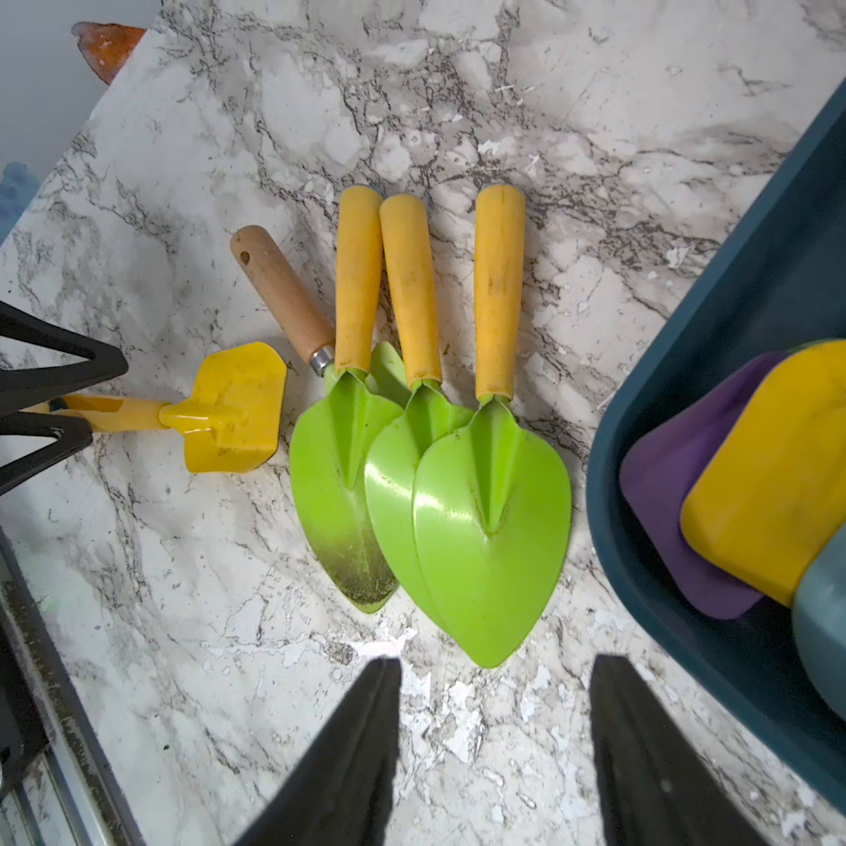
> If the purple blade at (665,462) were pushed farther away from the gripper in the camera view, which side of the gripper would it end up on, left or right?
A. right B. left
A. right
> Which direction, left or right as seen by the camera, moves the purple blade at (665,462) horizontally farther from the glossy yellow shovel at (844,412)?
A. right B. left
B. left
> Judged from the camera's view, is the sentence 'the glossy yellow shovel at (844,412) is not on the gripper's left' true or false?
A. true B. false
A. true
